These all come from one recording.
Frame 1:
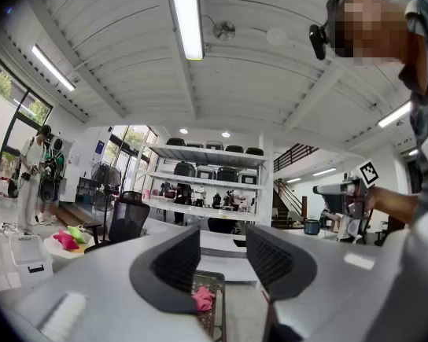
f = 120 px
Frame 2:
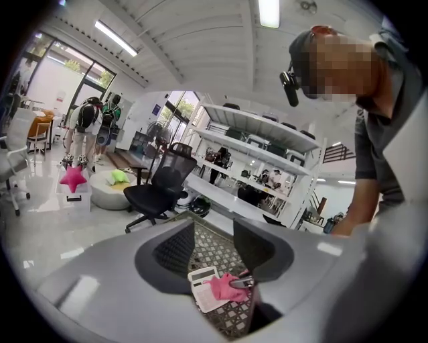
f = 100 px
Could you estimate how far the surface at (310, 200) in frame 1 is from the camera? 4.77 m
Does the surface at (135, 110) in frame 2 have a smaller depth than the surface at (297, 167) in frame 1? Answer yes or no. yes
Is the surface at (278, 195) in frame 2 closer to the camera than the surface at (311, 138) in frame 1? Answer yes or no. yes
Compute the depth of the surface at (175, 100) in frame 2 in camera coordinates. 4.44 m
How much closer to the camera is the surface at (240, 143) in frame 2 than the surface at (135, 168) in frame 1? 0.38 m
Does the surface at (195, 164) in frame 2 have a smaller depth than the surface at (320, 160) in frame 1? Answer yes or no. yes
